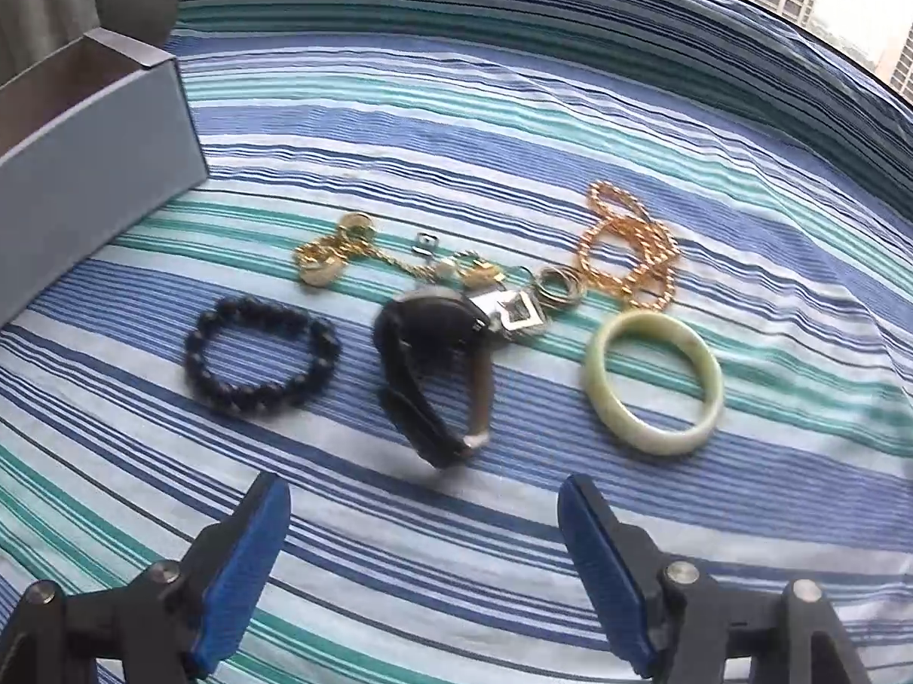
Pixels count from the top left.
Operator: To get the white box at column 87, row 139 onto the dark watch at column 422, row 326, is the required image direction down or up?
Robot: down
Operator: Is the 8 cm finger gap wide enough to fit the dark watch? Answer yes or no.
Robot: yes
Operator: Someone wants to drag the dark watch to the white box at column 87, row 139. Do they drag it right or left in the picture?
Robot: left
